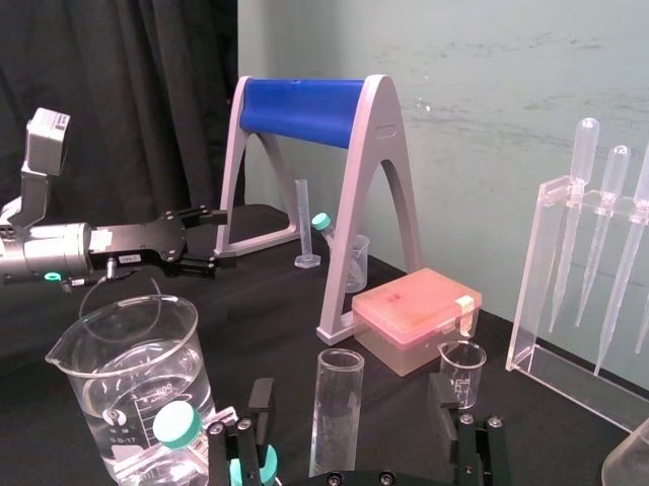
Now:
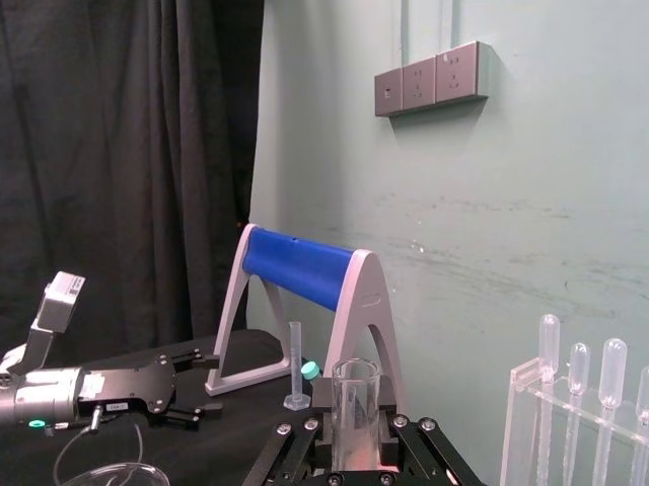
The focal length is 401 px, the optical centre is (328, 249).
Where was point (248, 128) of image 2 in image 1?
out of view
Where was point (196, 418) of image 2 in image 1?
[211, 265]
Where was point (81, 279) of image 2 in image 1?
[66, 117]
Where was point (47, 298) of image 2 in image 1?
[31, 134]
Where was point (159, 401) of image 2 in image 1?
[172, 251]
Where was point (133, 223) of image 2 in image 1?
[113, 102]
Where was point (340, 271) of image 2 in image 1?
[351, 103]
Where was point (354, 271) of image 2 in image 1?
[368, 97]
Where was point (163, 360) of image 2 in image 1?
[170, 216]
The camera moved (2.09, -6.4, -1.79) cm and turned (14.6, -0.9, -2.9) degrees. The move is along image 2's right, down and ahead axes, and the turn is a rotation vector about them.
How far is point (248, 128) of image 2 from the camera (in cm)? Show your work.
Same point in image 1: out of view, so can't triangulate
Depth by eye ~ 125.2 cm
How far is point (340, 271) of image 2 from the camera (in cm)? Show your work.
Same point in image 1: (351, 103)
Lens distortion: small
Without the rotation = (351, 103) rotated by (-14.6, 0.9, 2.9) degrees = (360, 212)
Parallax in y = 212 - 271 = -59 px
Pixels from centre = 212 - 249 = -37 px
Depth = (focal length * move down - pixels from centre * move ahead) / parallax = (401 * (-6.4) - (-37) * (-1.79)) / (-59) = (-2566.4 - 66.23) / (-59) = -2632.63 / (-59) = 44.6 cm
